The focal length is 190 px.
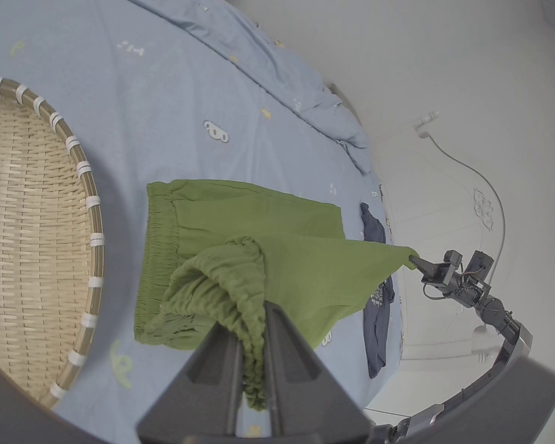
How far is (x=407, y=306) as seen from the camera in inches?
34.67

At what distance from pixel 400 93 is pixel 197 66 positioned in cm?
171.1

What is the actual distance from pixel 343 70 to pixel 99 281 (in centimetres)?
183.3

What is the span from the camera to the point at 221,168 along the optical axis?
0.29 metres

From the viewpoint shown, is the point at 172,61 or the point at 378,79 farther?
the point at 378,79

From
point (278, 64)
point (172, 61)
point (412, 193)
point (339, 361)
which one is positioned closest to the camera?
point (172, 61)

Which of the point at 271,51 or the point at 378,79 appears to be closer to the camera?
the point at 271,51

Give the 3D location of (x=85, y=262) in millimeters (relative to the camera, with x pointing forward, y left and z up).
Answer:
(92, 131, -31)

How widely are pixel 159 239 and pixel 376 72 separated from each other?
74.51 inches

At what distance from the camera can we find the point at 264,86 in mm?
471

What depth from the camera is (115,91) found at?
0.17 metres

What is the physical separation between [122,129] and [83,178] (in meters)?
0.14

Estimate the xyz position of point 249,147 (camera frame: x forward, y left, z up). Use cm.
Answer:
(35.4, 5.3, 14.5)

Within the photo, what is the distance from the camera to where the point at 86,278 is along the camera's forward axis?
0.09 metres

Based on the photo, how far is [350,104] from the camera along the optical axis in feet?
5.04

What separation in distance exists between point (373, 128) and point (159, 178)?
1.72m

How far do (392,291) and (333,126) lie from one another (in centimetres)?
71.6

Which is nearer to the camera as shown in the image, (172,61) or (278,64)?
(172,61)

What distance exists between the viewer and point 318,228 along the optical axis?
1.427 ft

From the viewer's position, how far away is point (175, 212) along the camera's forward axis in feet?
0.66

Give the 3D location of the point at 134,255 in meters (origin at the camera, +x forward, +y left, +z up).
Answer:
(0.170, 0.150, -0.038)

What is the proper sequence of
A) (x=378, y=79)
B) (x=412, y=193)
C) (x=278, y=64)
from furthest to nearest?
1. (x=378, y=79)
2. (x=412, y=193)
3. (x=278, y=64)

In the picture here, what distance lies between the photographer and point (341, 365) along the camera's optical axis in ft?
1.33
